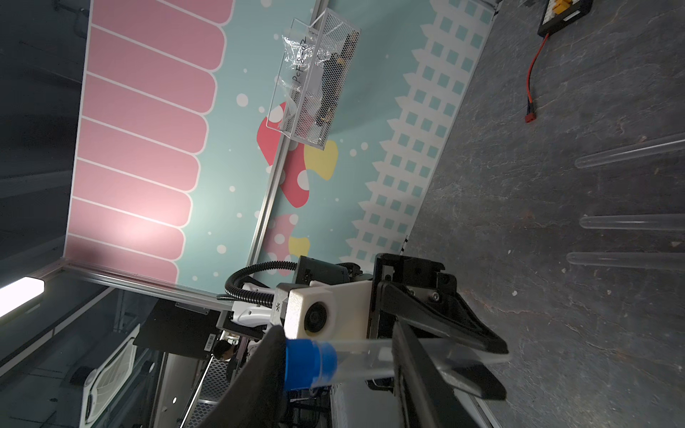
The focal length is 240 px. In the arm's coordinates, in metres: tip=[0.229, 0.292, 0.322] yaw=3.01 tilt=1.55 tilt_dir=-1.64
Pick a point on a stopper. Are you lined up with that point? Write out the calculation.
Stopper: at (309, 364)
Going straight down, the gripper lands: right of the image
Error right in the image ≈ -0.007 m
Error up in the image ≈ -0.006 m
Image right, in the arm's axes = (cos(yaw), sin(yaw)) = (cos(3.01), sin(3.01)) = (-0.991, 0.131)
Image up, in the arm's axes = (-sin(yaw), cos(yaw)) = (-0.131, -0.991)
Move = error right · image right + error up · image up = -0.007 · (-0.991, 0.131) + (-0.006) · (-0.131, -0.991) = (0.008, 0.005) m
New position = tip + move = (0.229, 0.292) + (0.008, 0.005) = (0.237, 0.297) m
Distance to move = √(0.008² + 0.005²) = 0.009 m
Lined up (within 0.02 m)? 0.009 < 0.02, so yes
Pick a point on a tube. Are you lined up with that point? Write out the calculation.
Tube: at (366, 355)
Going straight down, the gripper lands: right of the image
Error right in the image ≈ -0.010 m
Error up in the image ≈ 0.004 m
Image right, in the arm's axes = (cos(yaw), sin(yaw)) = (cos(3.01), sin(3.01)) = (-0.991, 0.131)
Image up, in the arm's axes = (-sin(yaw), cos(yaw)) = (-0.131, -0.991)
Move = error right · image right + error up · image up = -0.010 · (-0.991, 0.131) + 0.004 · (-0.131, -0.991) = (0.009, -0.005) m
New position = tip + move = (0.229, 0.292) + (0.009, -0.005) = (0.238, 0.287) m
Distance to move = √(0.009² + (-0.005)²) = 0.010 m
Lined up (within 0.02 m)? 0.010 < 0.02, so yes
